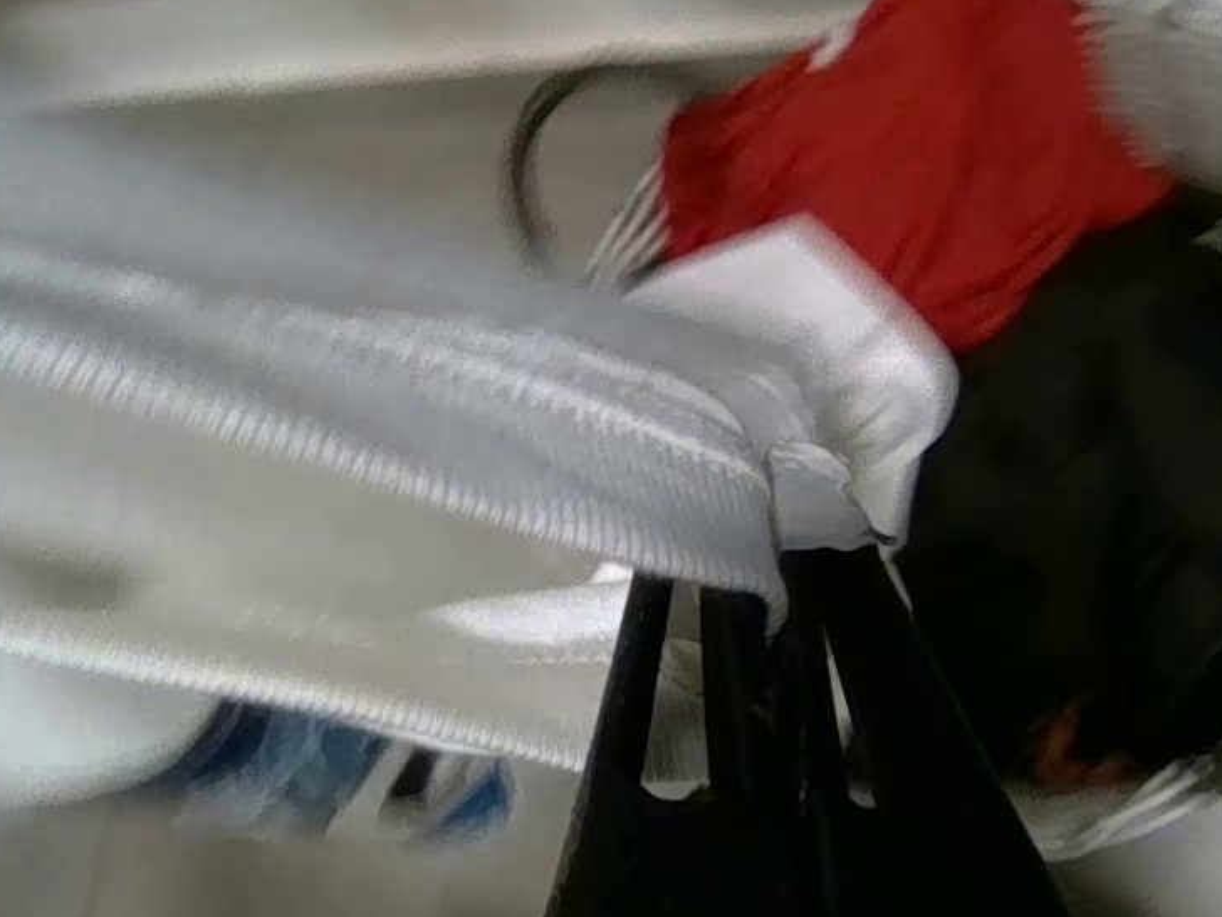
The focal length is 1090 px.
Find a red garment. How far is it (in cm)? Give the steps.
Pixel: (945, 148)
Opposite edges: (828, 64), (1007, 322)
Size in pixels = sqrt((1007 - 828)^2 + (322 - 64)^2) = 314 px
Actual size: about 13.0 cm
Distance = focal length * actual size / size in pixels = 1090 * 13.0 / 314 = 45.1 cm
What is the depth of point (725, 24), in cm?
74.7
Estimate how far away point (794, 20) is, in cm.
73.5
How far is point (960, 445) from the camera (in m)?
0.419
